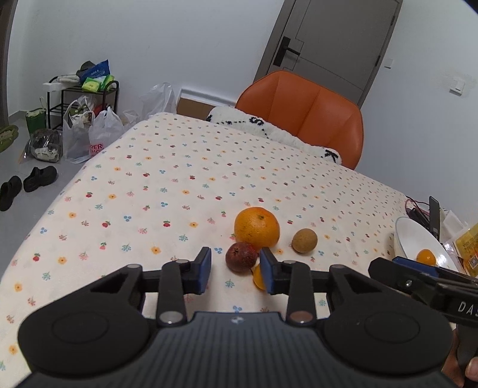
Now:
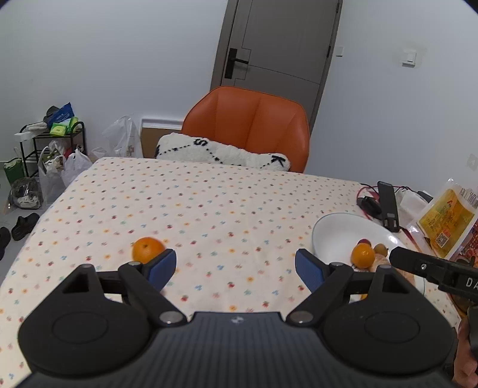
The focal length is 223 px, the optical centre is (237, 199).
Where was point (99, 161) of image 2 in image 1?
[158, 114]
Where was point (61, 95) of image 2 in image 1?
[100, 52]
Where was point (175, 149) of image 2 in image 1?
[229, 123]
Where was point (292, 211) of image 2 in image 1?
[363, 208]
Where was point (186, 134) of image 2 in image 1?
[240, 110]
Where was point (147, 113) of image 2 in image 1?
[188, 84]
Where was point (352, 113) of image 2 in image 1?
[392, 125]
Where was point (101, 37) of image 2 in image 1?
[152, 0]
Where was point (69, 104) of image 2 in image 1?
[106, 61]
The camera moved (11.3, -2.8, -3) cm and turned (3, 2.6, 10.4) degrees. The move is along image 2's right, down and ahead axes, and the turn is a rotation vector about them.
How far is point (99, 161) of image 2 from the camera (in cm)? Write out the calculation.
Match in image 1: (158, 114)
Lens distortion: too large to triangulate
Depth by eye ≈ 42.7 cm
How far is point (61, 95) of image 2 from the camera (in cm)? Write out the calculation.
Match in image 1: (100, 52)
Lens distortion: too large to triangulate
Depth by eye ≈ 122.2 cm
